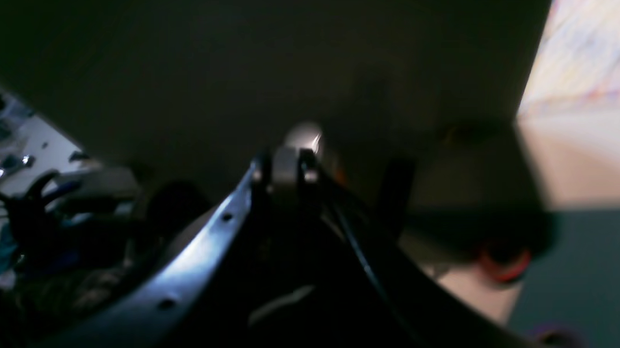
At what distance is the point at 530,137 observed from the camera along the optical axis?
1.568 feet

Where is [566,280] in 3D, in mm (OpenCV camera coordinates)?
(280, 117, 354)

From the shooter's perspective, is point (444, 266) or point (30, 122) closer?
point (444, 266)

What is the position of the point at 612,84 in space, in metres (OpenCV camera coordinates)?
(0.467, -0.138, 0.514)

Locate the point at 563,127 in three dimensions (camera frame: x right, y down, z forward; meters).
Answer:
(0.366, -0.066, 0.478)

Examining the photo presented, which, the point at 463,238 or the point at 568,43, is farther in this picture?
the point at 568,43

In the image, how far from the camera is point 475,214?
1.378 ft

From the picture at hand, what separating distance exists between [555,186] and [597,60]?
292mm

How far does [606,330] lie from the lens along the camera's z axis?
31.9 centimetres

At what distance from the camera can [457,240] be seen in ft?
1.319

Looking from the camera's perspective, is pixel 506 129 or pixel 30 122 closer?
pixel 506 129

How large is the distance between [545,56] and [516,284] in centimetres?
44.2

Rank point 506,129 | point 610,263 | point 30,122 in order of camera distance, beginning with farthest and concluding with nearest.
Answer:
1. point 30,122
2. point 506,129
3. point 610,263

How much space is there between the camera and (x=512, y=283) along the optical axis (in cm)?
36.3

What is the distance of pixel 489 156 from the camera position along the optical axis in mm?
472

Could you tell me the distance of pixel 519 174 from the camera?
0.444 meters

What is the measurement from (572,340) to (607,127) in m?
0.310

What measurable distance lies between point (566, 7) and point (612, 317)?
2.007 feet

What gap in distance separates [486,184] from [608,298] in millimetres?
172

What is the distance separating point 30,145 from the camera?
31.57 inches

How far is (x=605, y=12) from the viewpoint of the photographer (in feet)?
2.051

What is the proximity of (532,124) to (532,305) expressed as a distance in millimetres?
276

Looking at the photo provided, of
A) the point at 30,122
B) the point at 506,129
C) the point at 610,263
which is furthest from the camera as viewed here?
the point at 30,122
